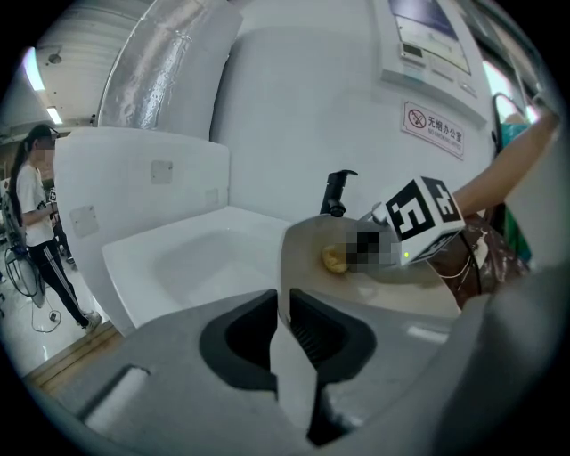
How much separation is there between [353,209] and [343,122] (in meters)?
0.27

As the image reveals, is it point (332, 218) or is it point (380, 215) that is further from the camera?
point (332, 218)

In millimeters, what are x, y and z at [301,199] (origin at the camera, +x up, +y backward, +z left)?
(86, -427, -55)

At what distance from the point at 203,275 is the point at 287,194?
13.23 inches

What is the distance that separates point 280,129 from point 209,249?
1.349 ft

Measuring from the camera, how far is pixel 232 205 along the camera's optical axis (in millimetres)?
518

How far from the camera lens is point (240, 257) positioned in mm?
273

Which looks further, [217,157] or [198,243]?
[217,157]

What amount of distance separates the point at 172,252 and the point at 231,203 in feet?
1.13

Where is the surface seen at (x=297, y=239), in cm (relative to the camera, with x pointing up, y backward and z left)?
(-2.0, -19.7, -2.0)

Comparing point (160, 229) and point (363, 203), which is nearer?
point (160, 229)

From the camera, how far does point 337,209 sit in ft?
0.75

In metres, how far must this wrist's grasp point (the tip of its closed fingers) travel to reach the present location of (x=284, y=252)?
0.05

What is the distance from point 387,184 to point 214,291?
49.5cm

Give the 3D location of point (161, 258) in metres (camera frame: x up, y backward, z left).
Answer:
(-0.057, -0.180, 0.210)

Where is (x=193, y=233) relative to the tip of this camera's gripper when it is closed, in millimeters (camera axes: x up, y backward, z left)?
(34, -171, 221)

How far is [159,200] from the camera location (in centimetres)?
26.9

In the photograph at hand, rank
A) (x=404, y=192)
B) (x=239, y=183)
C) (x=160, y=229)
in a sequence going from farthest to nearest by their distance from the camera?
(x=239, y=183) → (x=160, y=229) → (x=404, y=192)

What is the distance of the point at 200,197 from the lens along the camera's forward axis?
0.39 metres

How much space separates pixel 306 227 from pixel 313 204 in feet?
0.72

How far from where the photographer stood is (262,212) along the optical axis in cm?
48.4

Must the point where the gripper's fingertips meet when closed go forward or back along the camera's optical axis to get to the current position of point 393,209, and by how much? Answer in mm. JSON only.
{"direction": "forward", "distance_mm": 25}

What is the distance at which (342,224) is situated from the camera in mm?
265

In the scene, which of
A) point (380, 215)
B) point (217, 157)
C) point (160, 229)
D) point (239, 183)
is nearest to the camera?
point (380, 215)

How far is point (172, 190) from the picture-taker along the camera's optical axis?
0.29 m

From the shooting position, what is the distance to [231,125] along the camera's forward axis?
42.6cm

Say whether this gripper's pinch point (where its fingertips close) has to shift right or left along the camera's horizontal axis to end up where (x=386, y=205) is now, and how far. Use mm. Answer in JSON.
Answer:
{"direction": "right", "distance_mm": 118}
